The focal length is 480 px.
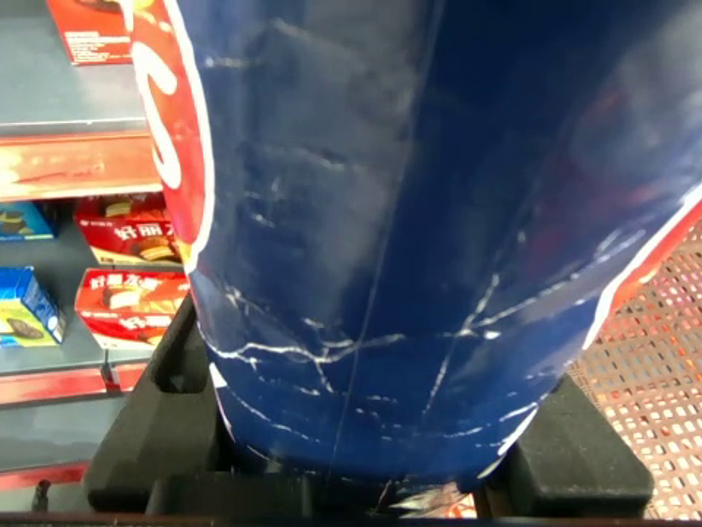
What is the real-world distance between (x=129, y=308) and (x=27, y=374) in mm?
186

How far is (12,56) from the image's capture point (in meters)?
0.30

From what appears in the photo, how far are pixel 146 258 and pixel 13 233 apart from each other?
0.20 meters

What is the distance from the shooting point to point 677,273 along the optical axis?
504 millimetres

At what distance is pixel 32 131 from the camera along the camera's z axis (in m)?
0.28

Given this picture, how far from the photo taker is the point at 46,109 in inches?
11.20

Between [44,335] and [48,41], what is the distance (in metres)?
0.40

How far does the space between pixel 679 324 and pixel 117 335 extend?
610 mm

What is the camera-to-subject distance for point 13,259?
24.65 inches

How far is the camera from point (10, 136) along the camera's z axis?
27.9 cm

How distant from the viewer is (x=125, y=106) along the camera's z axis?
29.2 cm

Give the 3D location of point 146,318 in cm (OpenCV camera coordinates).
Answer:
(-23.8, 6.4, 53.9)

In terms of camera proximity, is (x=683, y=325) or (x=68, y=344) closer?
(x=683, y=325)

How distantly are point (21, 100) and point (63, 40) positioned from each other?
4.8 centimetres

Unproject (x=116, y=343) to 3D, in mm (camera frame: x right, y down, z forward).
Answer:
(-303, 103, 592)

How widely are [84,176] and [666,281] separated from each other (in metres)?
0.53

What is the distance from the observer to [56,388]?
595mm

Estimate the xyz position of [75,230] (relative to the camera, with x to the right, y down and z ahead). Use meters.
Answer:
(-0.399, -0.048, 0.657)

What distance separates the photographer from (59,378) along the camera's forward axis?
58.6cm
